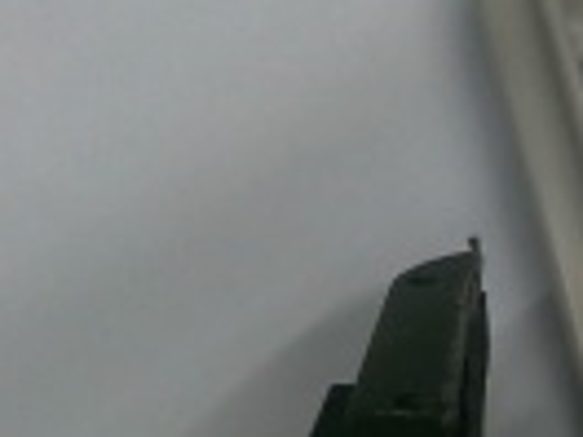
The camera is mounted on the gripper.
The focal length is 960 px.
Depth of the spot at pixel (183, 178) from the viewer? (in centimeters) Answer in a sentence. Looking through the camera, the spot at pixel (183, 178) is about 14.1 cm away.
ok so the spot at pixel (567, 395) and the spot at pixel (373, 77), which one is further away from the camera in this shot
Answer in a sentence. Of the pair the spot at pixel (567, 395) and the spot at pixel (373, 77), the one farther out is the spot at pixel (373, 77).
depth of the spot at pixel (474, 130)
(in centimeters) Answer in a sentence. The depth of the spot at pixel (474, 130) is 12.5 cm.
From the spot at pixel (103, 328), how far is the spot at pixel (567, 395)? (in centimeters) Answer in a sentence. The direct distance between the spot at pixel (103, 328) and the spot at pixel (567, 395) works out to 6.5 cm.
Find the distance between the spot at pixel (103, 328) and the camera. (in centimeters) Answer in a sentence. The spot at pixel (103, 328) sits 13.4 cm from the camera.
